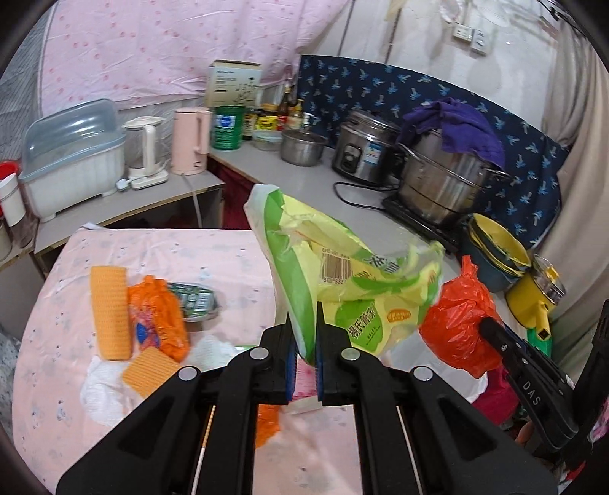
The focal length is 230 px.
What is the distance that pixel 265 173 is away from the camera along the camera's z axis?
2.460ft

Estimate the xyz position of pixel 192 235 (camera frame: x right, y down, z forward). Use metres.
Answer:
(-0.252, -0.025, 0.481)

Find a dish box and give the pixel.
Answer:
(72, 153)

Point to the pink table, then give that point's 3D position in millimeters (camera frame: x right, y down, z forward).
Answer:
(190, 247), at (-242, 0, 452)

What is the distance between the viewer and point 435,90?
0.689 m

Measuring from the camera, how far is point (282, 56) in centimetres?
89.9

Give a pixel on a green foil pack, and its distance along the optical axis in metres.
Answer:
(194,300), 0.311 metres

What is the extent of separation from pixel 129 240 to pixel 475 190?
91.2 cm

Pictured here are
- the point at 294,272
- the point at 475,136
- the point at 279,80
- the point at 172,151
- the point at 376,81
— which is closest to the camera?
the point at 294,272

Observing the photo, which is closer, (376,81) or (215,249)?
(215,249)

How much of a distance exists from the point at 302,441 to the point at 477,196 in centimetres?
74.0

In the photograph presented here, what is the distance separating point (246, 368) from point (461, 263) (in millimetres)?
709

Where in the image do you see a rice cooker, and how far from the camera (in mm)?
(365, 153), 767 mm

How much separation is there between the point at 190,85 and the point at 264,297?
36.62 inches

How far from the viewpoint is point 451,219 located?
61.6cm

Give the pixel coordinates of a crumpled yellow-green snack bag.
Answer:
(353,277)

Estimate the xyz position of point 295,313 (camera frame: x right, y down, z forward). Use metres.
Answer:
(-0.004, 0.029, 0.100)

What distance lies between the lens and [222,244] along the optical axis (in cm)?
48.2

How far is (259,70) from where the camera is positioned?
2.404 ft

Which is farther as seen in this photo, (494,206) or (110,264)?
(494,206)

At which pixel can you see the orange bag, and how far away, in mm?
(456, 326), 164 mm

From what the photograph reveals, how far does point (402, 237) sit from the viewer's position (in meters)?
0.617

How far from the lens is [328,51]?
0.973m
